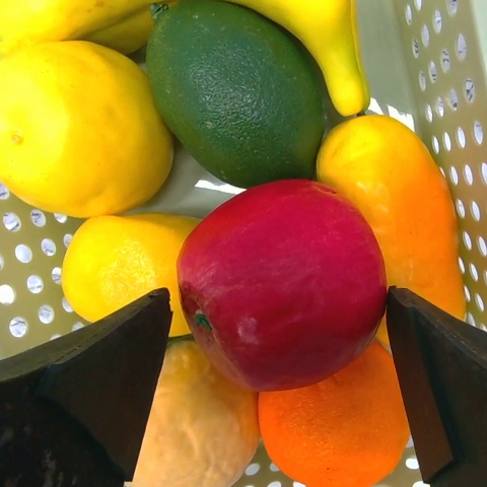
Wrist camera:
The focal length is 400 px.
[request] If this image had been mistakenly mirrored left-to-right, on which side of the red apple would the lemon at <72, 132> appear, right or left? Return JSON.
[reply] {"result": "right"}
[request] Which way should the camera pan to bring the lemon to the middle of the frame: left or right? Return JSON.
[reply] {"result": "left"}
[request] Swiping on a touchscreen showing this image from the red apple straight over to the pale yellow fruit at <201, 440>, would the swipe go right or left? Return JSON.
[reply] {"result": "left"}
